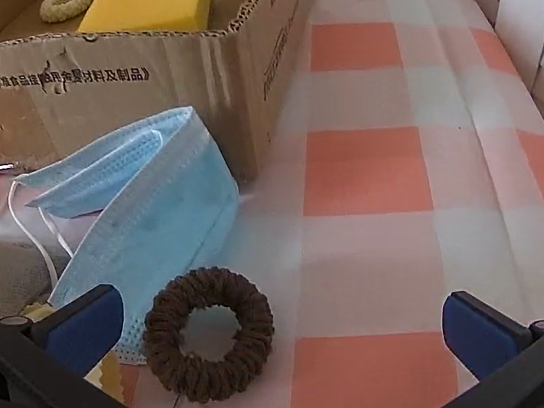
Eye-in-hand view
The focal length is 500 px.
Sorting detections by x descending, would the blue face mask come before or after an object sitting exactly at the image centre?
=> After
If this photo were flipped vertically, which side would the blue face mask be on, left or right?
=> Left
